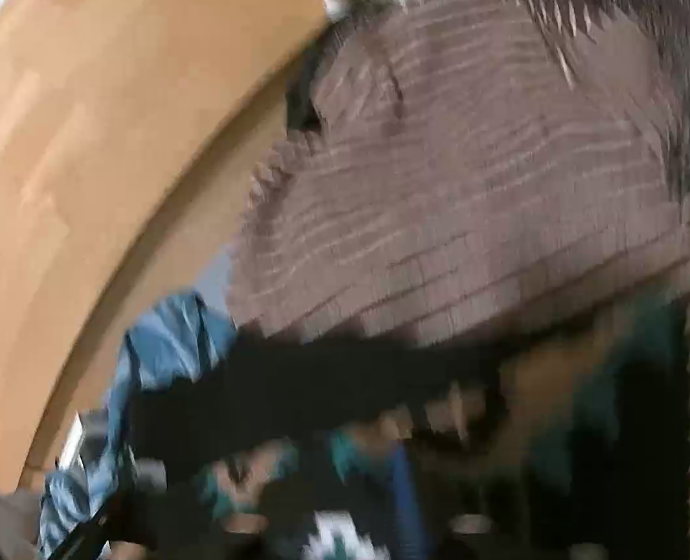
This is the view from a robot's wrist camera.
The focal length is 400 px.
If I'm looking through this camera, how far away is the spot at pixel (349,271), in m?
The camera is 0.247 m from the spot at pixel (349,271).
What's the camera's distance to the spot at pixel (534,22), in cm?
The camera is 23.1 cm from the spot at pixel (534,22).
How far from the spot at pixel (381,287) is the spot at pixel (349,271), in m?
approx 0.026 m
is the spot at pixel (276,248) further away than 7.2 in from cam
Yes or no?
yes
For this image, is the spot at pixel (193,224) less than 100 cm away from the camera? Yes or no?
yes
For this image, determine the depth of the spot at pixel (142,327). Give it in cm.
Depth: 54.9 cm.
